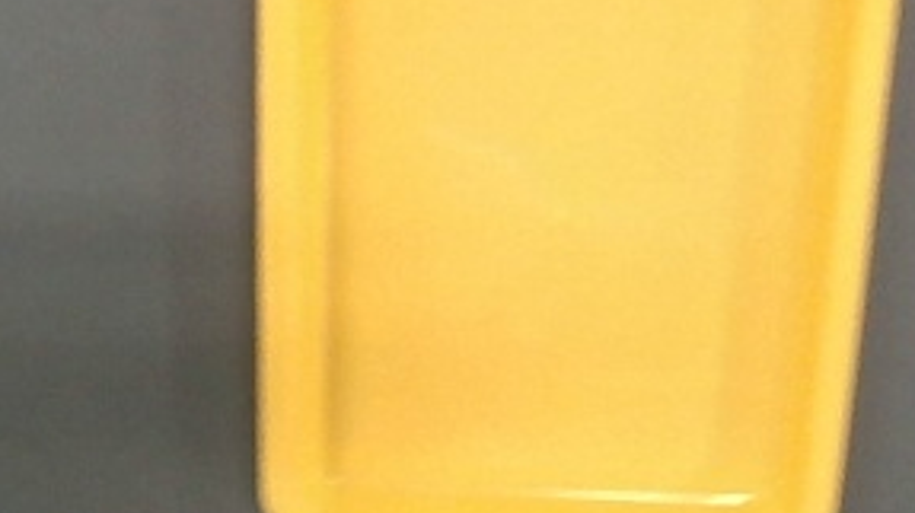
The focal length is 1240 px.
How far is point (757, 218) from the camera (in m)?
0.56
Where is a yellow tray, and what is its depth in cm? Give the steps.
Pixel: (572, 74)
Endpoints: (259, 189), (871, 218)
Span in the image = sqrt((871 - 259)^2 + (218 - 189)^2) = 613 px
Real span: about 26.7 cm
Distance from the camera = focal length * real span / span in the image = 1240 * 26.7 / 613 = 54.0 cm
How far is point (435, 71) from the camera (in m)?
0.55
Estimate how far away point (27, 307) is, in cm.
58.4
